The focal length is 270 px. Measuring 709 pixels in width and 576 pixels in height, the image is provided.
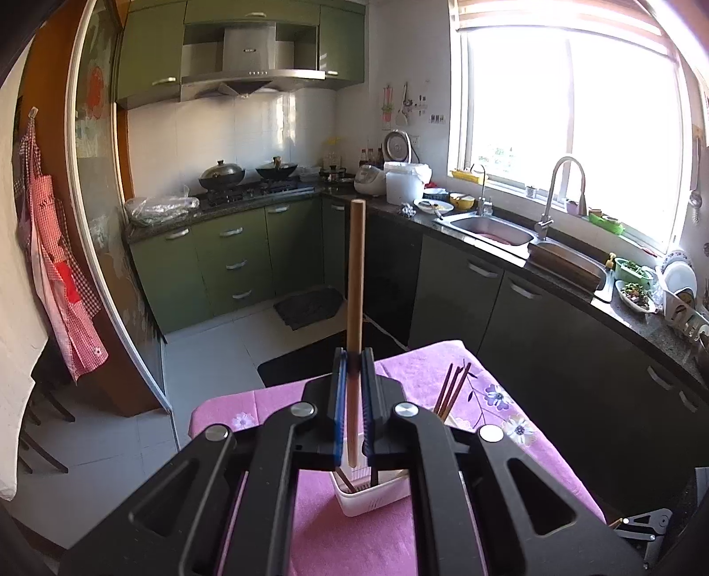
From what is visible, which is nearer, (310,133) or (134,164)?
(134,164)

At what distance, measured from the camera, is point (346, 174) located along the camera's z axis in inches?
79.99

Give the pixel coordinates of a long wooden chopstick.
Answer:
[356, 274]

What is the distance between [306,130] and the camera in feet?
6.524

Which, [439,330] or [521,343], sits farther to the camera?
[439,330]

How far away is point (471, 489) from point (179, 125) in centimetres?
219.7

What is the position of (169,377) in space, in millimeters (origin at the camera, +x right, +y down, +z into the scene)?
(-1091, 519, 1306)

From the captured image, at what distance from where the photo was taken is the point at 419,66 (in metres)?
1.296

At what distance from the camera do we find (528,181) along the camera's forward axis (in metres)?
1.190

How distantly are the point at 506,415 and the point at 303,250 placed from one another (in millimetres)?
1657

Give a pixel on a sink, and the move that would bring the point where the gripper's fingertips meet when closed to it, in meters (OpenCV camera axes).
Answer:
(496, 228), offset (0.719, -0.340, 1.056)

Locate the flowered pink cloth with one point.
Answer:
(443, 367)

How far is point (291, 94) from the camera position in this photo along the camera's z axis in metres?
1.758

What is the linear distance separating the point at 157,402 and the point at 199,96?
1.977 metres

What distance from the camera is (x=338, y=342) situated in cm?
164.4

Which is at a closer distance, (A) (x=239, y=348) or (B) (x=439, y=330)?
(B) (x=439, y=330)

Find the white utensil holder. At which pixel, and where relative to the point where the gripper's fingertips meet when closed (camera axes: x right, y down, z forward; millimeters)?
(377, 499), offset (29, 199, 109)

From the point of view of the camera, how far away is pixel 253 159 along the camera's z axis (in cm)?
183.5

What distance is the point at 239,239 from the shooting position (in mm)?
1556

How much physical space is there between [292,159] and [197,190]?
810mm

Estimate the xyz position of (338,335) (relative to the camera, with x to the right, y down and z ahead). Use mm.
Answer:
(-83, 282, 1709)
